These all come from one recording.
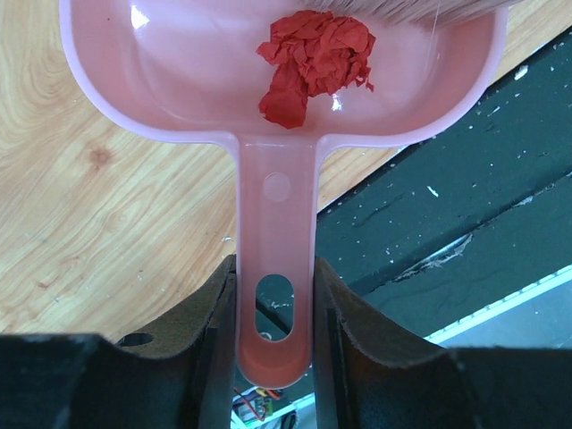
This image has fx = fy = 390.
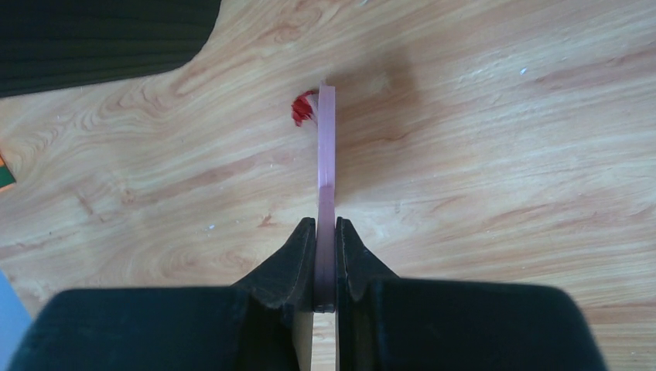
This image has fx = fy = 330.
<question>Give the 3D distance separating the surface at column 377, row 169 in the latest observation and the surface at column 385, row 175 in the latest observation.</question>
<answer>roughly 0.8 centimetres</answer>
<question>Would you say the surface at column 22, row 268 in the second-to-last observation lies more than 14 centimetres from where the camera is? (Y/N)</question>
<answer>Y</answer>
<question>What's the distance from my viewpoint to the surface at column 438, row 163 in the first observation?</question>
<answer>roughly 21.3 centimetres</answer>
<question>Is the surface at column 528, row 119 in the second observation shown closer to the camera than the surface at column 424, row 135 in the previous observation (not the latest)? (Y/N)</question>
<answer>N</answer>
